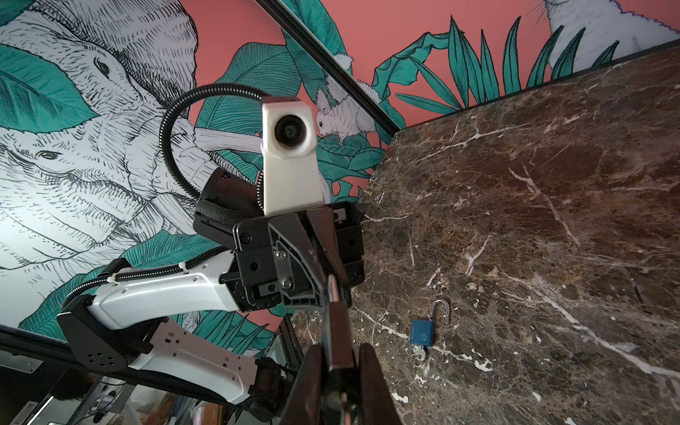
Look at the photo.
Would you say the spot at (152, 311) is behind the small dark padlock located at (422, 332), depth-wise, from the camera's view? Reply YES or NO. NO
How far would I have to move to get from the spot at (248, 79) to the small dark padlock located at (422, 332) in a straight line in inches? ~29.4 inches
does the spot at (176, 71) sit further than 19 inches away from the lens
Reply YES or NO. YES
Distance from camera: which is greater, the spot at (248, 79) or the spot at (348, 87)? The spot at (348, 87)
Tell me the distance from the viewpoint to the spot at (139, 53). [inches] ~23.0 inches
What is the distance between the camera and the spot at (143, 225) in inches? ~24.9 inches
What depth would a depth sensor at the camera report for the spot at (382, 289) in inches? ~20.2 inches
